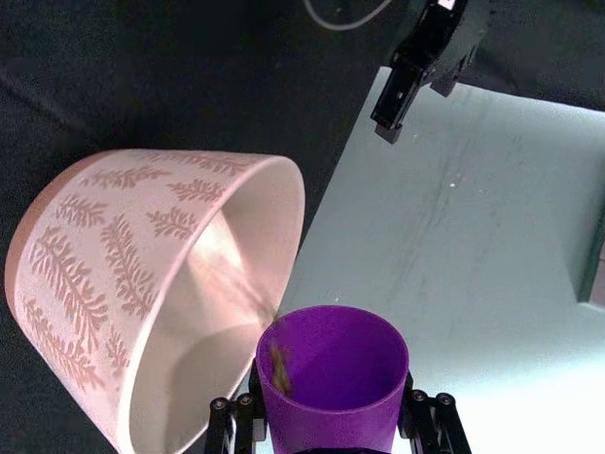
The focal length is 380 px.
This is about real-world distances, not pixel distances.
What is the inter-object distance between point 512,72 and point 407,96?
2.128ft

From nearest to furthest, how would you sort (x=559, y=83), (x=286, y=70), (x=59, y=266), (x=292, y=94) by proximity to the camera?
(x=59, y=266)
(x=286, y=70)
(x=292, y=94)
(x=559, y=83)

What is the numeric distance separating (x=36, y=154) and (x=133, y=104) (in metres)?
0.049

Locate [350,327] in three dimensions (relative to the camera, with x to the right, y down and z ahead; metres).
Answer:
(0.020, 0.042, 0.159)

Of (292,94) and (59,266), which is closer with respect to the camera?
(59,266)

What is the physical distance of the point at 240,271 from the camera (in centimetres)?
23.0

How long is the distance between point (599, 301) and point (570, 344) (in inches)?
3.79

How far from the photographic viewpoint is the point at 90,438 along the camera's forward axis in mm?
243

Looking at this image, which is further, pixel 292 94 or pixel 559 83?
pixel 559 83

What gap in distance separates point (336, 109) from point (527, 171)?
55.9 centimetres

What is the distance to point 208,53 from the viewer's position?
8.13 inches

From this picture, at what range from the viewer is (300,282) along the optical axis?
0.833 meters

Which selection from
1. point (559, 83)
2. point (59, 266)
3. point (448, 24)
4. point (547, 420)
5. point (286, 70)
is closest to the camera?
point (59, 266)

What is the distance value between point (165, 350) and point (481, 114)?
86.8 centimetres

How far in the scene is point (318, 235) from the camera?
0.851m

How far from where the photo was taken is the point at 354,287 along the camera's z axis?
2.654 feet

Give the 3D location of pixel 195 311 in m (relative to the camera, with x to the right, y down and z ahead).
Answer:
(-0.063, 0.049, 0.223)

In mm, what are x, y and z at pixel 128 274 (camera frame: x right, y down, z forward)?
(-50, 14, 110)

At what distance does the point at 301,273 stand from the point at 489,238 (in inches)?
15.75

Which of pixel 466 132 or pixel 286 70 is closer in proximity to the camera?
pixel 286 70

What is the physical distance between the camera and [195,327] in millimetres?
218

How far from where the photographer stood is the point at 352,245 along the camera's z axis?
83.1 cm

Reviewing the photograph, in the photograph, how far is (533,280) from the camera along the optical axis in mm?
754
